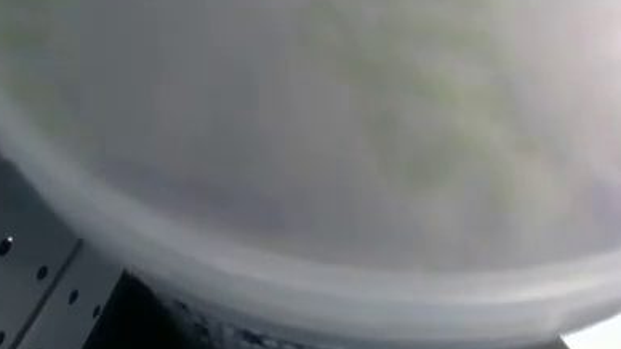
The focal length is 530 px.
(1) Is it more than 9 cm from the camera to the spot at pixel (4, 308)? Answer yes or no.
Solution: Yes.
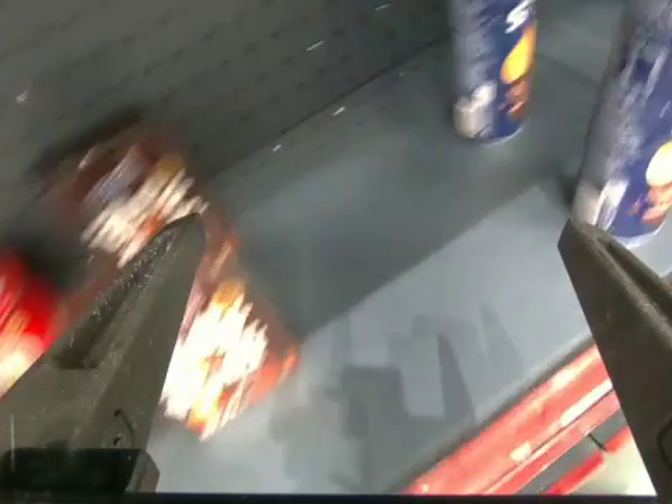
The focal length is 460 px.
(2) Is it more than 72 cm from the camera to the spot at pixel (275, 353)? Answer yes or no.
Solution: No.
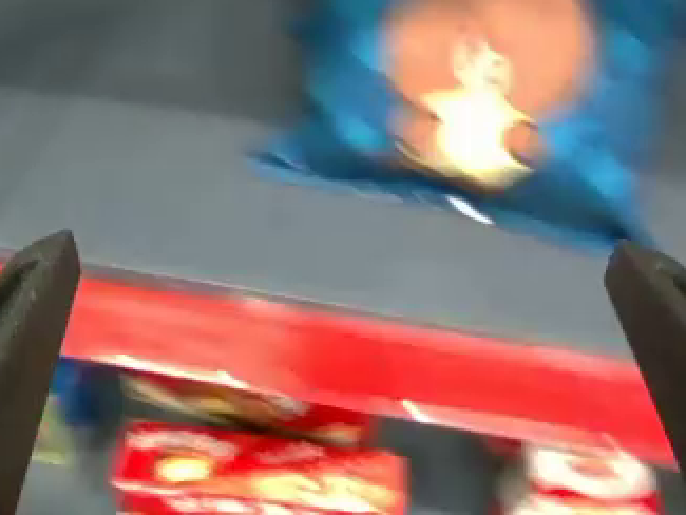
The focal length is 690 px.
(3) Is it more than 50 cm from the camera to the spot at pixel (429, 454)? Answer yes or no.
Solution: Yes.
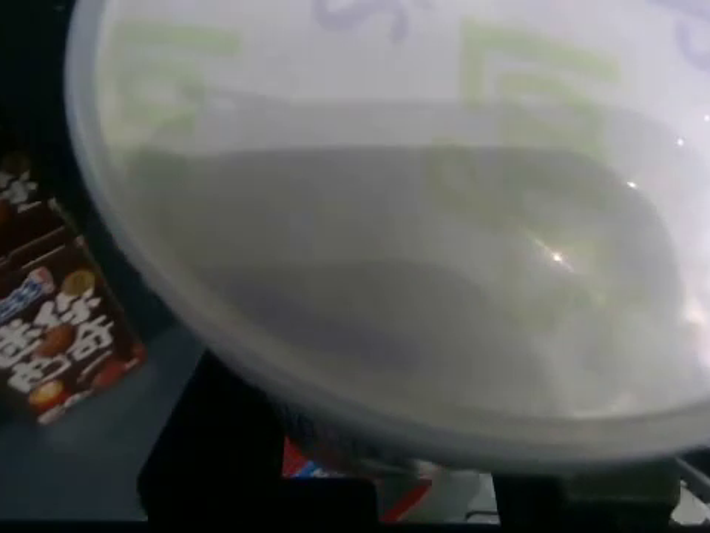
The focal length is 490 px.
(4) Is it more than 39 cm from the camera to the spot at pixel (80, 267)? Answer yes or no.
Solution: No.
